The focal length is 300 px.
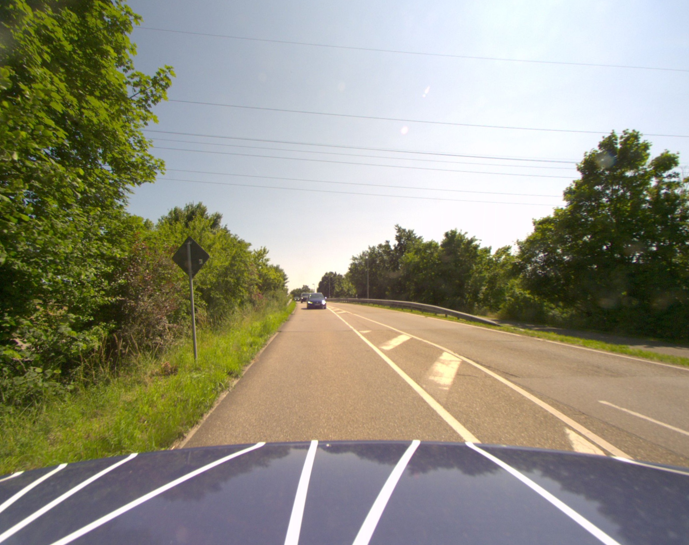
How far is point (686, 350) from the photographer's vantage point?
11.0 meters

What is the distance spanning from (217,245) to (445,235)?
76.3 feet

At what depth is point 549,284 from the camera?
61.9 feet

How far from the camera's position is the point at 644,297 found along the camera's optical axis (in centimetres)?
1380

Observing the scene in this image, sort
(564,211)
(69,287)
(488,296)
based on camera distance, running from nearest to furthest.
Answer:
(69,287), (564,211), (488,296)

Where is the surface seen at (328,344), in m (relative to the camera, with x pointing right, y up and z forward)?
(-0.55, -2.25, 9.30)

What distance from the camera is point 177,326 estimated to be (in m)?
8.39

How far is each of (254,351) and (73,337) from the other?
393 cm

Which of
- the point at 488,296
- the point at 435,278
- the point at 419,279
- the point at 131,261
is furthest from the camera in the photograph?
the point at 435,278

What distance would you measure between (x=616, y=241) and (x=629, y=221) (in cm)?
294

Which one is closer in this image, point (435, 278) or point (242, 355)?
point (242, 355)

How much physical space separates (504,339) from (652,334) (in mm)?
7391

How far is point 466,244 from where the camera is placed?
27.9 m

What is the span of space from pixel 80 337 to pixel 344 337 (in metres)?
7.66

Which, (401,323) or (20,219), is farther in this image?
(401,323)

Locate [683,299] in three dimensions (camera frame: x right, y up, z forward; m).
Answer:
(12.73, -1.07, 12.73)

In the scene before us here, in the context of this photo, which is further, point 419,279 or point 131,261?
point 419,279

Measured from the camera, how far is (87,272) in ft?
16.1

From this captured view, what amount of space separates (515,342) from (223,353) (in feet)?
29.3

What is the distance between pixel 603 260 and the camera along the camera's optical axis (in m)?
18.4

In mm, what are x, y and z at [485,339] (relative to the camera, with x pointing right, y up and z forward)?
(4715, -2304, 10656)

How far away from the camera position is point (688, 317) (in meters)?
12.0

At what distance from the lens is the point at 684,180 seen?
617 inches
